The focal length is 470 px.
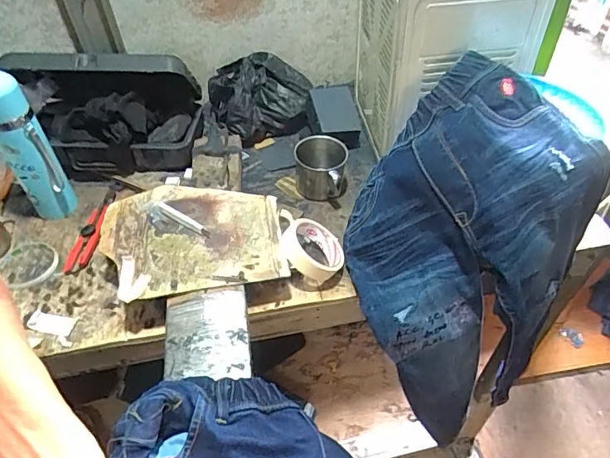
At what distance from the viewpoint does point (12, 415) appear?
0.33 meters

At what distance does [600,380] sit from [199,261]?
1.40 meters

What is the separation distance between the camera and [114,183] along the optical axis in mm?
813

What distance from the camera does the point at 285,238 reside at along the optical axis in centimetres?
65.7

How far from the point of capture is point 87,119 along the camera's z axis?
76.2 cm

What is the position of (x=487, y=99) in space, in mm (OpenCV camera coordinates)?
(220, -156, 570)

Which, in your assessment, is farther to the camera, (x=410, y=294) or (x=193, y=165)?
(x=193, y=165)

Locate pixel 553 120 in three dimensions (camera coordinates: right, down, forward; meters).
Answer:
(0.289, -0.126, 0.552)

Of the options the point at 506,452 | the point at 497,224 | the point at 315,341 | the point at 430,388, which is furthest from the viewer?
the point at 315,341

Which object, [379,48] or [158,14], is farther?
[158,14]

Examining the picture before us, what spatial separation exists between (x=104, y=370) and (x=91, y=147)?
0.36m

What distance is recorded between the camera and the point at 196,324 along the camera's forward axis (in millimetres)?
562

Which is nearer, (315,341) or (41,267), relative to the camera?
(41,267)

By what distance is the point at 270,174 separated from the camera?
2.705ft

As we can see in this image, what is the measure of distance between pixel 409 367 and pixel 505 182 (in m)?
0.27

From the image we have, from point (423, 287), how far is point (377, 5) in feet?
1.38

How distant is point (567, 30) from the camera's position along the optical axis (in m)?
2.03

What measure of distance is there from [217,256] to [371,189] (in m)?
0.24

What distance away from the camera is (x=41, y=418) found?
33.4 centimetres

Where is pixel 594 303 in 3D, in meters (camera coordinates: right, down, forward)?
(0.979, 0.251, 1.601)

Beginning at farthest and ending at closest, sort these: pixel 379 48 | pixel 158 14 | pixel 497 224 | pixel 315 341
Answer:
pixel 315 341, pixel 158 14, pixel 379 48, pixel 497 224

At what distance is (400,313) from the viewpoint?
0.61m

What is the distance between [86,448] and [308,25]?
34.06 inches
